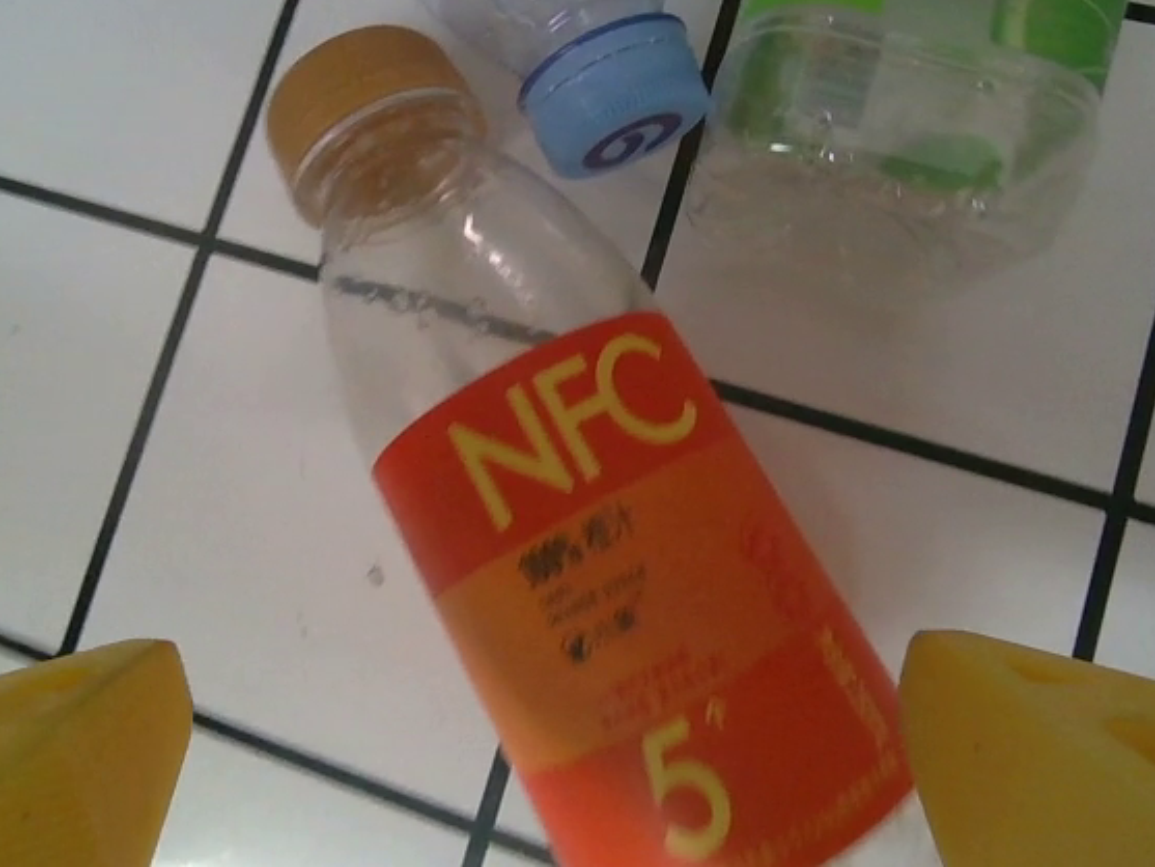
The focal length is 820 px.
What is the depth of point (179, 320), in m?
0.187
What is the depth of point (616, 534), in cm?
10.9
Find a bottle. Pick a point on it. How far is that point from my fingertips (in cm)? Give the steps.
Where the fingertips would meet: at (542, 680), depth ≈ 9.3 cm
Bottle: at (683, 689), depth ≈ 10.4 cm
Ahead = object depth - fingertip depth = 10.4 - 9.3 = 1.1 cm
Right of the fingertips ≈ 1.8 cm
Down from the fingertips ≈ 0.5 cm
Straight-line distance = sqrt(ahead^2 + right^2 + down^2) = sqrt(1.1^2 + 1.8^2 + 0.5^2) = 2.2 cm
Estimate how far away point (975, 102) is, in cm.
11.9
